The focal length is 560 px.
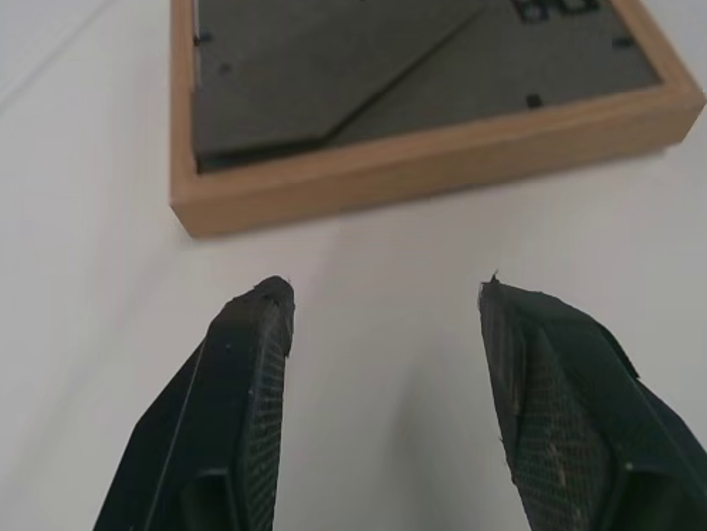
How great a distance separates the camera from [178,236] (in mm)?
180

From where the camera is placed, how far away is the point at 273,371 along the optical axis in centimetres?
8.3

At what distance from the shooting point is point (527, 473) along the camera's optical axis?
82mm

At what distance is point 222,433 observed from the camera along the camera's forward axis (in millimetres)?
63

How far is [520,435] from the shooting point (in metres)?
0.08

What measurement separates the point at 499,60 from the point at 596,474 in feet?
0.46

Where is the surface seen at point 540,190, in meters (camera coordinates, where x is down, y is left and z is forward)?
(-0.024, -0.058, 0.176)

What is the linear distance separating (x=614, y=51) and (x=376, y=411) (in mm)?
129

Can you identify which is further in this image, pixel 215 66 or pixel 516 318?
pixel 215 66

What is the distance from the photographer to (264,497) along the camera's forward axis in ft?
0.24

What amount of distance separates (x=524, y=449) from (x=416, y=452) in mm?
50

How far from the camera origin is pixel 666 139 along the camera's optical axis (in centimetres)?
17.0

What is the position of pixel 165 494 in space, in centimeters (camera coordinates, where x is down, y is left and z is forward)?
(2.4, 2.0, 5.8)

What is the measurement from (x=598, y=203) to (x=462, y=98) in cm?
5.4

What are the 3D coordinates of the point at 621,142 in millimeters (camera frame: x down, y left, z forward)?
(-37, -80, 168)

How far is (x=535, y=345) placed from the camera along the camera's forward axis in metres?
0.08

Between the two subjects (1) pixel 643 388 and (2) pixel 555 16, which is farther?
(2) pixel 555 16

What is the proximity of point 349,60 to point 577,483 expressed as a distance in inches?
5.66

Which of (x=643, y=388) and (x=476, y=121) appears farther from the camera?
(x=476, y=121)

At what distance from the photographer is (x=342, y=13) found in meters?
0.19

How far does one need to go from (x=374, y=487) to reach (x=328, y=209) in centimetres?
8.3
